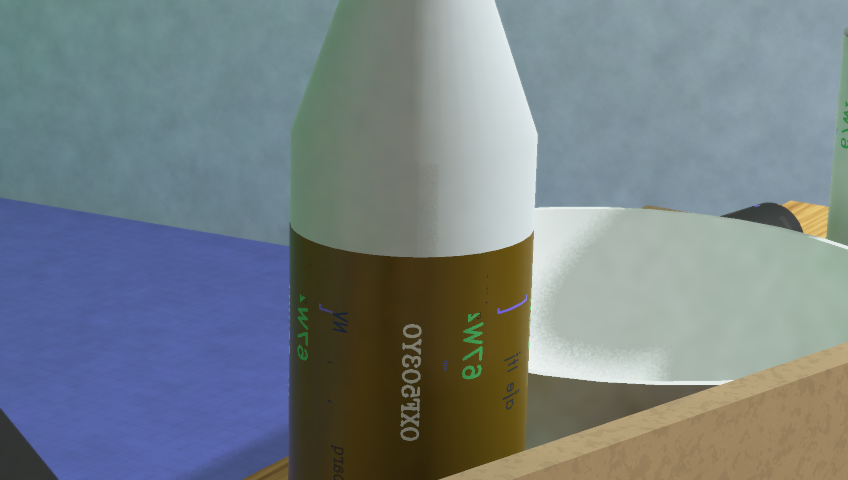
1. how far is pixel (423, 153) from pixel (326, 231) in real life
31 millimeters
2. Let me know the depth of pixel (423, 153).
446 millimeters
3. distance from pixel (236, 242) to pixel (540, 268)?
2968 millimeters
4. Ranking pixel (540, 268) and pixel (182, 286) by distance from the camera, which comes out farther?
Pixel (182, 286)
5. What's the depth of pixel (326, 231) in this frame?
458 millimeters
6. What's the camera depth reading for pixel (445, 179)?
448 millimeters
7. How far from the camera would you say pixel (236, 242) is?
3638 millimeters
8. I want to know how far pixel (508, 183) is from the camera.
458 millimeters
